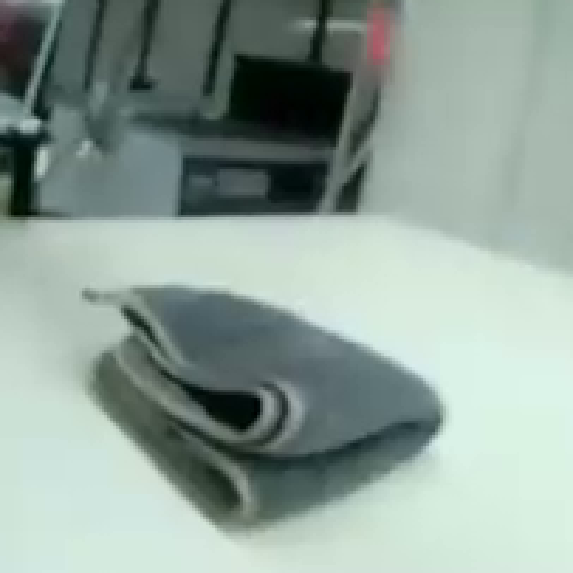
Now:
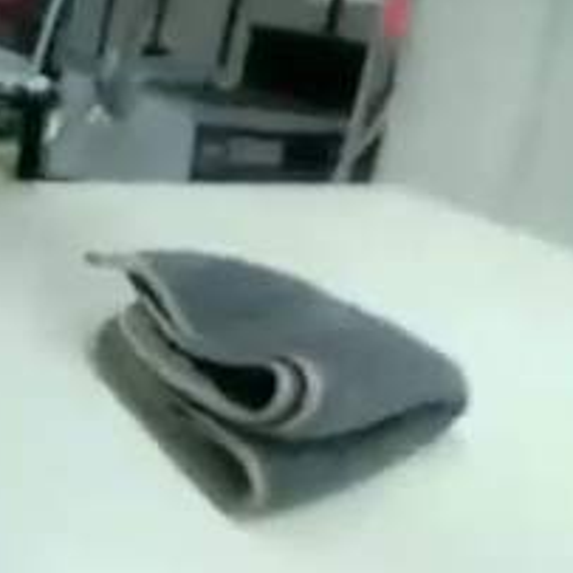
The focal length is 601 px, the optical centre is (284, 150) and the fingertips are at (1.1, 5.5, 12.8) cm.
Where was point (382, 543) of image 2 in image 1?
[363, 552]
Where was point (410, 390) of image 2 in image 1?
[388, 411]
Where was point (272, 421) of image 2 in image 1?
[257, 441]
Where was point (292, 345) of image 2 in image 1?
[276, 372]
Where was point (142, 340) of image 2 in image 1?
[137, 370]
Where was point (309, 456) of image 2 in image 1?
[293, 472]
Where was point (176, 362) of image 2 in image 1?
[170, 390]
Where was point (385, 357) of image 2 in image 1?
[363, 381]
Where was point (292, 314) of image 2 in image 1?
[276, 343]
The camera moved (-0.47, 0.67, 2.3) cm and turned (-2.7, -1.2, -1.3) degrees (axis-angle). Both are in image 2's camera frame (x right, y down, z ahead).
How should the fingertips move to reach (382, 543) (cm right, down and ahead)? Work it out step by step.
Same point in image 1: (363, 552)
Lens distortion: too large to triangulate
Estimated depth ~ 24.3 cm
Right of the camera ~ 4.7 cm
Down from the camera ~ 19.0 cm
Offset = (right, down, depth) - fingertips = (4.7, 19.0, 24.3) - (1.1, 5.5, 12.8) = (3.6, 13.5, 11.5) cm
Would the fingertips close on that exact spot? no
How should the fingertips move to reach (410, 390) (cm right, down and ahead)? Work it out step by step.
Same point in image 1: (388, 411)
Lens distortion: too large to triangulate
Estimated depth ~ 30.3 cm
Right of the camera ~ 6.8 cm
Down from the camera ~ 13.0 cm
Offset = (right, down, depth) - fingertips = (6.8, 13.0, 30.3) - (1.1, 5.5, 12.8) = (5.7, 7.5, 17.5) cm
Would the fingertips close on that exact spot? no
